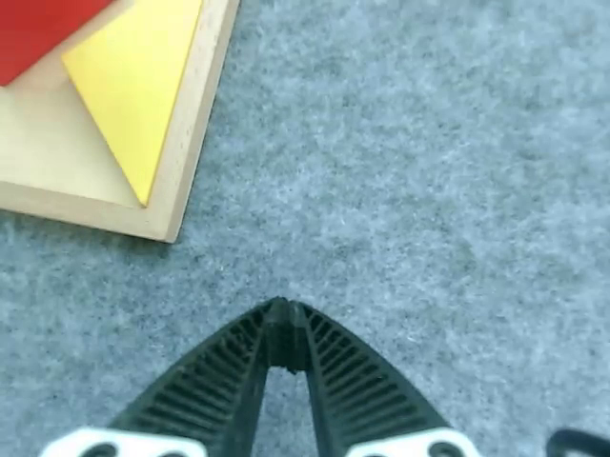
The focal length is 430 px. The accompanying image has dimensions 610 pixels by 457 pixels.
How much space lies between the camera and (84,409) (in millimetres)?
145

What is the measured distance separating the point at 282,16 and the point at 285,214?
75mm

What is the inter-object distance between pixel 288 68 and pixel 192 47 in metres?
0.034

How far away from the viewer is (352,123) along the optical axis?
148 mm

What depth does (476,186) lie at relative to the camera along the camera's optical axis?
0.139m

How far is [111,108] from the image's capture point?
0.496 feet

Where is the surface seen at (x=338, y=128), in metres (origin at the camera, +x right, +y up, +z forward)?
(0.008, 0.035, 0.149)

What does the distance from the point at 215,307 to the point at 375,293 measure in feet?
0.175

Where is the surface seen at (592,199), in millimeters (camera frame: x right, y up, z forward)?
(85, 9, 133)

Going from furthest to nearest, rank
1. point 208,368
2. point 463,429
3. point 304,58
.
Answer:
point 304,58 → point 463,429 → point 208,368

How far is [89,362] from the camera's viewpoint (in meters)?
0.147

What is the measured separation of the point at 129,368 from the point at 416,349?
0.313 ft

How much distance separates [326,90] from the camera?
15.2 centimetres

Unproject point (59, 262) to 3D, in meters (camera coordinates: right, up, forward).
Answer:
(-0.092, -0.012, 0.155)

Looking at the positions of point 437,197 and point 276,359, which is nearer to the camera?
point 276,359

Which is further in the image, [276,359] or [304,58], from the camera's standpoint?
[304,58]

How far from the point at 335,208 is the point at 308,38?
64 millimetres

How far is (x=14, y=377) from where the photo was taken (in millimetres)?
150

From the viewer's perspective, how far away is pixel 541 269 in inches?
5.22

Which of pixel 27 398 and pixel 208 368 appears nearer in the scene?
pixel 208 368

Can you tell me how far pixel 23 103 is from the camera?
0.550 feet

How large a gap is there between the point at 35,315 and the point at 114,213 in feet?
0.158

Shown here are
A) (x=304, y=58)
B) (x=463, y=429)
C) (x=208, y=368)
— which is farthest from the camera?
(x=304, y=58)
